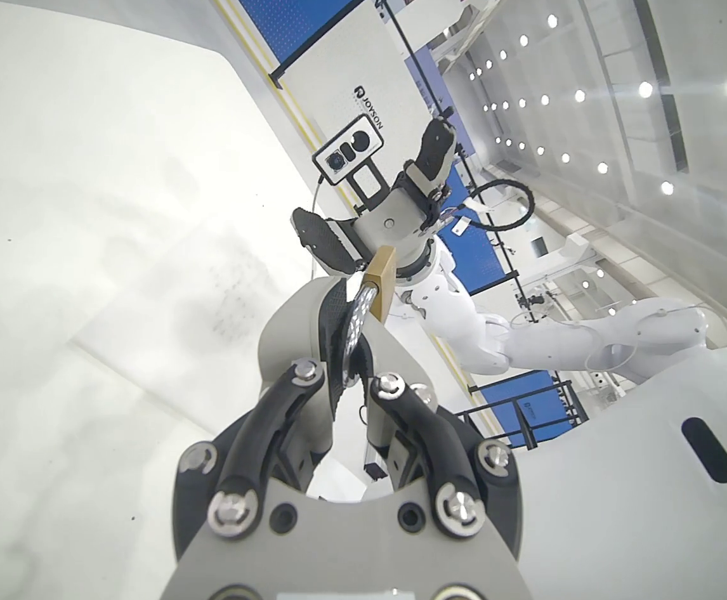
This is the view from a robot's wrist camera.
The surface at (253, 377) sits 0.34 m from the camera.
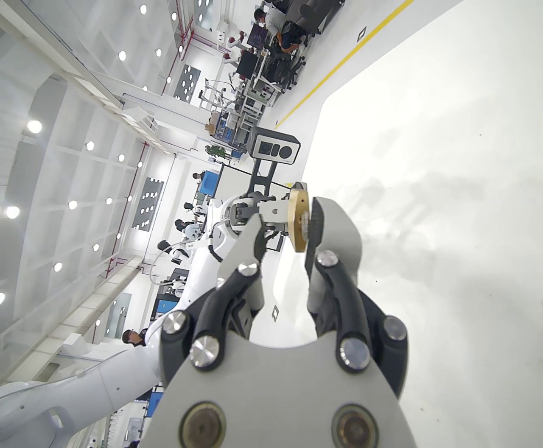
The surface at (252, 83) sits 4.43 m from the camera.
